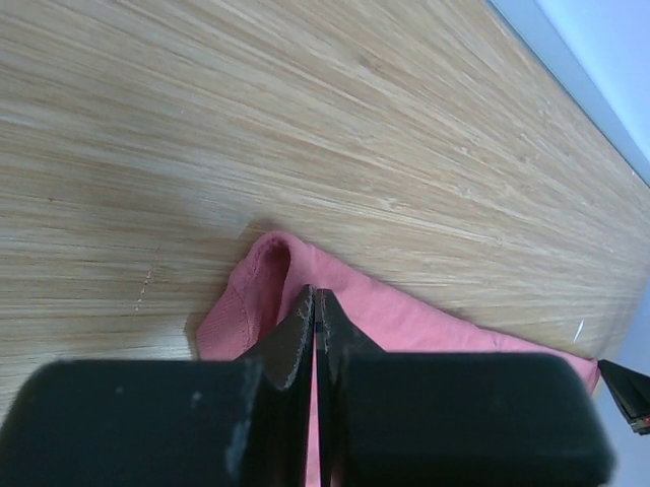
gripper has to go left to reach the pink cloth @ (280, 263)? Reply YES or NO. YES
How far forward, along the gripper's axis, is the pink cloth from the tips of the jaws? Around 1.0 centimeters
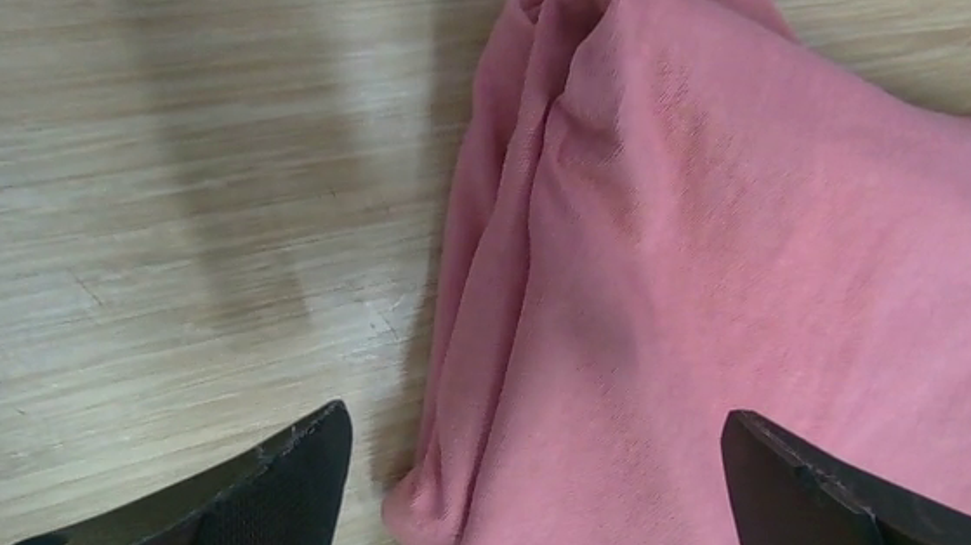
gripper has to go left to reach the pink cloth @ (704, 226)? Reply YES or NO. NO
How far forward, along the gripper's axis, is the pink cloth from the tips of the jaws? Around 4.3 centimeters
